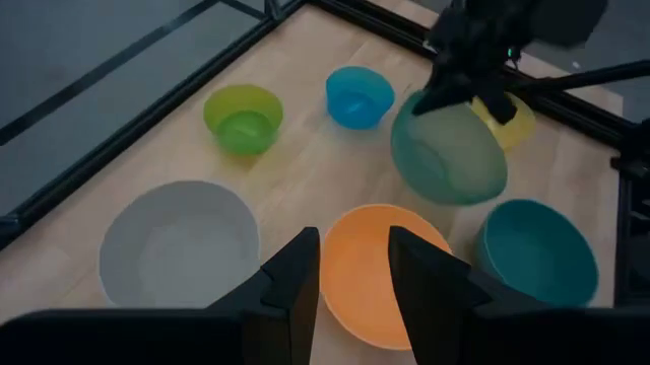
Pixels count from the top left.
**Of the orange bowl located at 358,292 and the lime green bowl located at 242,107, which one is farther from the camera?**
That's the lime green bowl.

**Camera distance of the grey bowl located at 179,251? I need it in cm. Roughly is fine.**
42 centimeters or so.

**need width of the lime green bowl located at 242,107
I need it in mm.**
Maybe 116 millimeters.

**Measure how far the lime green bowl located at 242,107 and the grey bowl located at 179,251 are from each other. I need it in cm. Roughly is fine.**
25 centimeters

